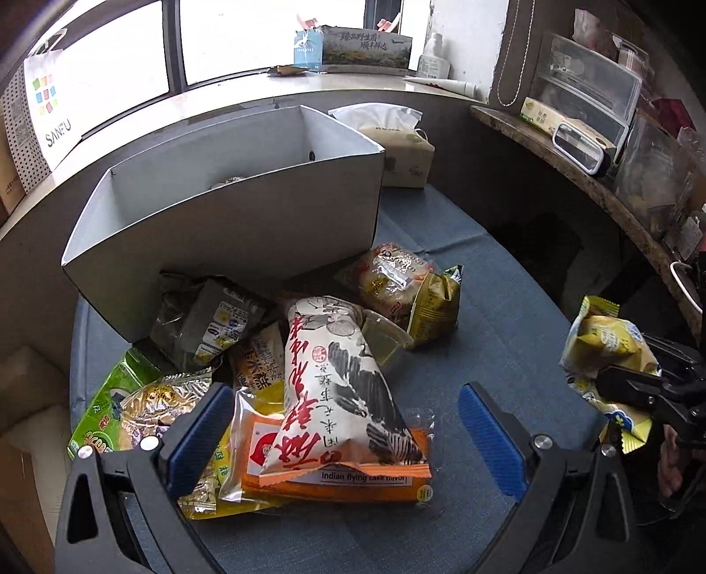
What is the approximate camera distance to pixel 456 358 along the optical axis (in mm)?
230

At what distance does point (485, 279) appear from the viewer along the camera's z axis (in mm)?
288

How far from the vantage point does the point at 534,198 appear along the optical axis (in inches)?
36.76

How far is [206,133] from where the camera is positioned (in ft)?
0.877

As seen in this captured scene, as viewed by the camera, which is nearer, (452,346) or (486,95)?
(452,346)

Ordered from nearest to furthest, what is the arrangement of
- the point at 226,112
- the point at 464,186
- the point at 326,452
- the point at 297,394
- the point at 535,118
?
the point at 326,452
the point at 297,394
the point at 226,112
the point at 535,118
the point at 464,186

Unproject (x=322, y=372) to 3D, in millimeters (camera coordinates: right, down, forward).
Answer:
(-13, 35, 138)

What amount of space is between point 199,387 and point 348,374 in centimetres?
10.9

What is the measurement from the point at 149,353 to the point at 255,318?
127 mm

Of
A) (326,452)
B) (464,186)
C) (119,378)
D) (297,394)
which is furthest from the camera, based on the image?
(464,186)

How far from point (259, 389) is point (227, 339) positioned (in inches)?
1.73

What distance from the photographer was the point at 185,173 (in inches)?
11.42

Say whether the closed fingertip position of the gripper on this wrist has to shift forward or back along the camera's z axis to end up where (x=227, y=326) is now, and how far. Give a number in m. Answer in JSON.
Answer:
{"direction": "forward", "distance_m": 0.057}

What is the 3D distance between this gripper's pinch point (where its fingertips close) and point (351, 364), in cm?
1.5

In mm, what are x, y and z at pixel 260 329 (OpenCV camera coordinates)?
(-71, 19, 214)

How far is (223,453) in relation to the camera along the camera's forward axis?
5.98 inches

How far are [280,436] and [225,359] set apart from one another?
0.364 feet

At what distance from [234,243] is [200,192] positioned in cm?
20.1

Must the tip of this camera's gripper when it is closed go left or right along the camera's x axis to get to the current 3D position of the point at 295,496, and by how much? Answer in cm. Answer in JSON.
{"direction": "left", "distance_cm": 3.3}

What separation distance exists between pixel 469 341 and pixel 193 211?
0.259m

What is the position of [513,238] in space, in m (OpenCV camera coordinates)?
(0.784, -0.320, 1.084)

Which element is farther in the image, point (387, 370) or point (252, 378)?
point (387, 370)

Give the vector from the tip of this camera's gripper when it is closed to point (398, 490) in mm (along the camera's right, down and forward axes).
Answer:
(34, 89, 20)

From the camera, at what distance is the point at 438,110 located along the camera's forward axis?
468mm

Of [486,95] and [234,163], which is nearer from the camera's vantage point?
[234,163]

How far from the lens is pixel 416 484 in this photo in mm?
154

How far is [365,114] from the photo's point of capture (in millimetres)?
315
